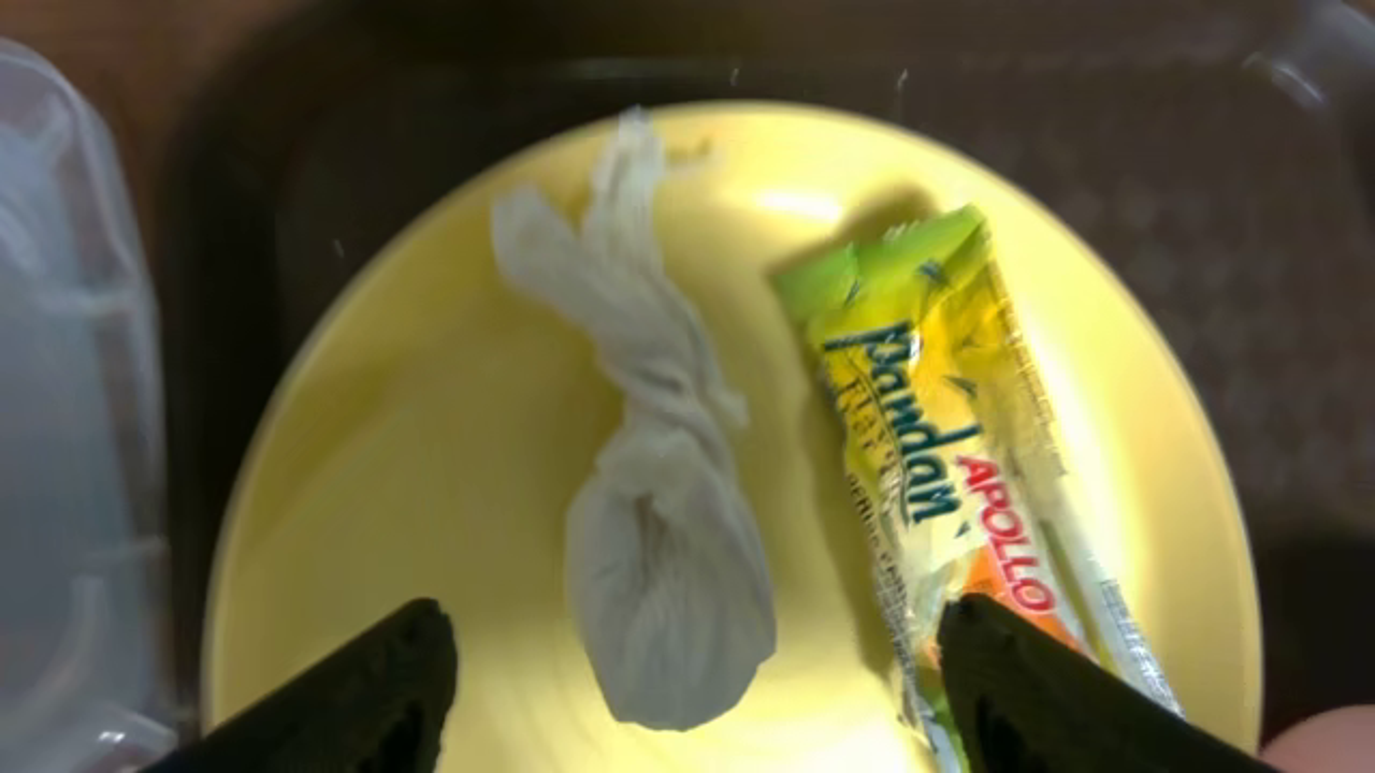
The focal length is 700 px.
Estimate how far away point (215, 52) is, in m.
0.14
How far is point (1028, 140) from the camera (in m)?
0.17
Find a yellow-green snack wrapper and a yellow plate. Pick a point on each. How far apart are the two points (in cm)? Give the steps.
Yellow-green snack wrapper: at (899, 310), depth ≈ 13.9 cm
Yellow plate: at (441, 419), depth ≈ 12.9 cm
Offset in the image plane ≈ 9.0 cm
Depth offset = 13.9 - 12.9 = 1.0 cm
Distance = sqrt(offset in the image plane^2 + depth offset^2) = sqrt(9.0^2 + 1.0^2) = 9.1 cm
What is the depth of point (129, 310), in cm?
12.5
